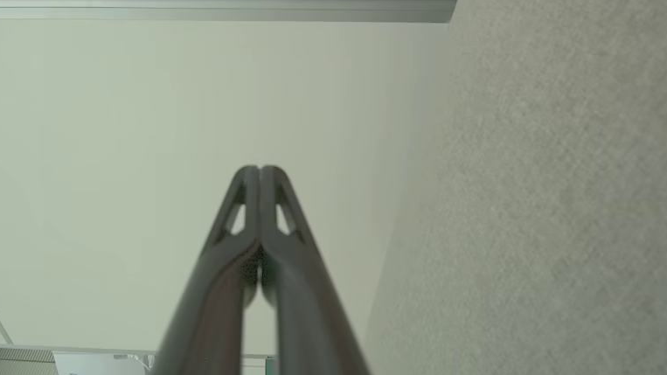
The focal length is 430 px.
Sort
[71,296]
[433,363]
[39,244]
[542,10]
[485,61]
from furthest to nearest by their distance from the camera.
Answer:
[71,296], [39,244], [433,363], [485,61], [542,10]

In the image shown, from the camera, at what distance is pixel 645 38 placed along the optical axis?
166 mm

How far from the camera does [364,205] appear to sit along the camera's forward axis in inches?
35.71

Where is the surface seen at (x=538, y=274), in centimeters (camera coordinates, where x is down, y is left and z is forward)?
(4.2, -10.1, 23.3)

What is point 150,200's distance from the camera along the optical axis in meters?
0.851

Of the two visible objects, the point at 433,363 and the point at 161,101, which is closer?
the point at 433,363

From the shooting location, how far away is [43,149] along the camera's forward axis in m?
0.742

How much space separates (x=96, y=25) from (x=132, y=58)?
7.2 centimetres

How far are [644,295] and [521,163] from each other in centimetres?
9.3

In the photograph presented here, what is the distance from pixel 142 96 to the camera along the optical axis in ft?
2.279

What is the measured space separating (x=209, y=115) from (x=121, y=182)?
0.252 meters

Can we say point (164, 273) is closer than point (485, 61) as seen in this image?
No

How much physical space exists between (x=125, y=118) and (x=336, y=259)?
1.825ft

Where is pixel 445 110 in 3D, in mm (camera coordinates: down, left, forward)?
(-65, -91, 368)

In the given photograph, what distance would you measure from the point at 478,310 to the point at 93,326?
3.832ft

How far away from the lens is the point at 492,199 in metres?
0.280

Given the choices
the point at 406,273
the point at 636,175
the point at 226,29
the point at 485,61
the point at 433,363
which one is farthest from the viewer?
the point at 226,29

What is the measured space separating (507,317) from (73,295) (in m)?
1.110

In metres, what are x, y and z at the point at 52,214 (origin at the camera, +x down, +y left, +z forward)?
(0.062, 0.607, 0.853)

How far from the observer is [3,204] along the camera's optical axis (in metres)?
0.819

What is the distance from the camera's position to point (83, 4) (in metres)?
0.582

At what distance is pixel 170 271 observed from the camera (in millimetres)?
1004

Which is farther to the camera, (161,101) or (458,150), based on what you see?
(161,101)
